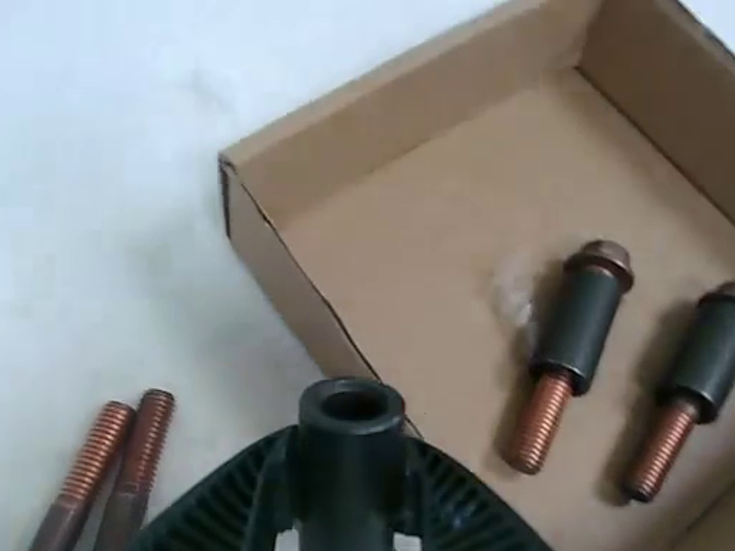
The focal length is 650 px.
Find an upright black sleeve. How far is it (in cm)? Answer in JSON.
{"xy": [348, 475], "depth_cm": 11.9}
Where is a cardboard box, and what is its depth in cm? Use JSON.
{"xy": [325, 160], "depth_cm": 21.4}
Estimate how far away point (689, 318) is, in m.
0.24
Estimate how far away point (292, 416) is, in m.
0.20
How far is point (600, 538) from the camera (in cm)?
20.8
